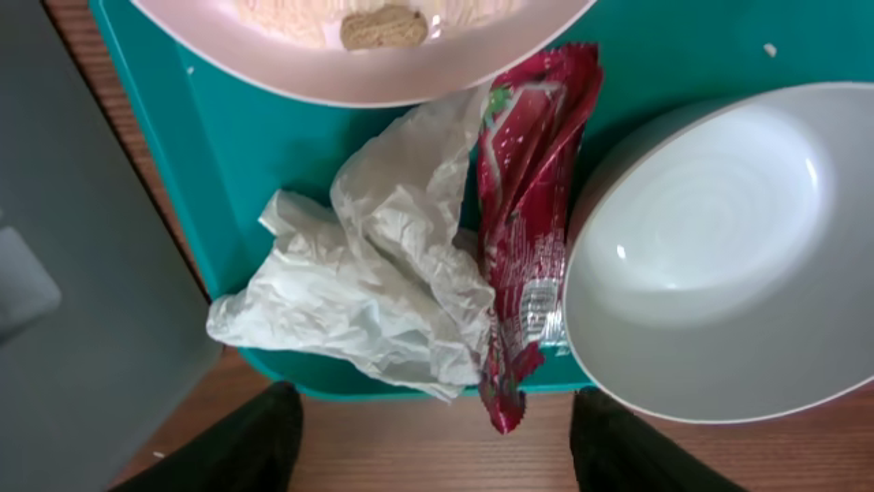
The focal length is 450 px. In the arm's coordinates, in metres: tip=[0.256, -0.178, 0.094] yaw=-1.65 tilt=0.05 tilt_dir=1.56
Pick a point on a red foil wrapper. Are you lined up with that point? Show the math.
Red foil wrapper: pixel (526, 233)
Going straight down, the gripper lands at: (445, 268)
Gap right in the image ≈ 0.030 m
Gap up in the image ≈ 0.002 m
Image right, in the arm's axes = (cos(yaw), sin(yaw)) = (cos(-1.65), sin(-1.65)) = (-0.079, -0.997)
Image up, in the arm's axes = (-sin(yaw), cos(yaw)) = (0.997, -0.079)
Move = gap right · image right + gap up · image up = 0.030 · (-0.079, -0.997) + 0.002 · (0.997, -0.079) = (0.000, -0.030) m
Target = tip + move = (0.256, -0.178) + (0.000, -0.030) = (0.256, -0.208) m
Length of the move = √(0.000² + (-0.030)²) = 0.030 m
Lined up (within 0.02 m)? 0.030 ≥ 0.02, so no
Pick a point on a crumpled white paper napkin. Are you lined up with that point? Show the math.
Crumpled white paper napkin: pixel (370, 275)
Going straight down, the gripper lands at: (445, 268)
Gap right in the image ≈ -0.027 m
Gap up in the image ≈ -0.007 m
Image right, in the arm's axes = (cos(yaw), sin(yaw)) = (cos(-1.65), sin(-1.65)) = (-0.079, -0.997)
Image up, in the arm's axes = (-sin(yaw), cos(yaw)) = (0.997, -0.079)
Move = gap right · image right + gap up · image up = -0.027 · (-0.079, -0.997) + (-0.007) · (0.997, -0.079) = (-0.005, 0.027) m
Target = tip + move = (0.256, -0.178) + (-0.005, 0.027) = (0.251, -0.151) m
Length of the move = √((-0.005)² + 0.027²) = 0.027 m
Lined up (within 0.02 m)? 0.027 ≥ 0.02, so no
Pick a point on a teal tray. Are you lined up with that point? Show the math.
Teal tray: pixel (165, 152)
Going straight down, the gripper lands at: (445, 268)
Gap right in the image ≈ -0.106 m
Gap up in the image ≈ 0.030 m
Image right, in the arm's axes = (cos(yaw), sin(yaw)) = (cos(-1.65), sin(-1.65)) = (-0.079, -0.997)
Image up, in the arm's axes = (-sin(yaw), cos(yaw)) = (0.997, -0.079)
Move = gap right · image right + gap up · image up = -0.106 · (-0.079, -0.997) + 0.030 · (0.997, -0.079) = (0.038, 0.103) m
Target = tip + move = (0.256, -0.178) + (0.038, 0.103) = (0.294, -0.075) m
Length of the move = √(0.038² + 0.103²) = 0.110 m
Lined up (within 0.02 m)? 0.110 ≥ 0.02, so no
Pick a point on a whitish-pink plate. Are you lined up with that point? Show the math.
Whitish-pink plate: pixel (343, 79)
Going straight down, the gripper lands at: (445, 268)
Gap right in the image ≈ -0.037 m
Gap up in the image ≈ 0.056 m
Image right, in the arm's axes = (cos(yaw), sin(yaw)) = (cos(-1.65), sin(-1.65)) = (-0.079, -0.997)
Image up, in the arm's axes = (-sin(yaw), cos(yaw)) = (0.997, -0.079)
Move = gap right · image right + gap up · image up = -0.037 · (-0.079, -0.997) + 0.056 · (0.997, -0.079) = (0.059, 0.032) m
Target = tip + move = (0.256, -0.178) + (0.059, 0.032) = (0.315, -0.146) m
Length of the move = √(0.059² + 0.032²) = 0.067 m
Lined up (within 0.02 m)? 0.067 ≥ 0.02, so no
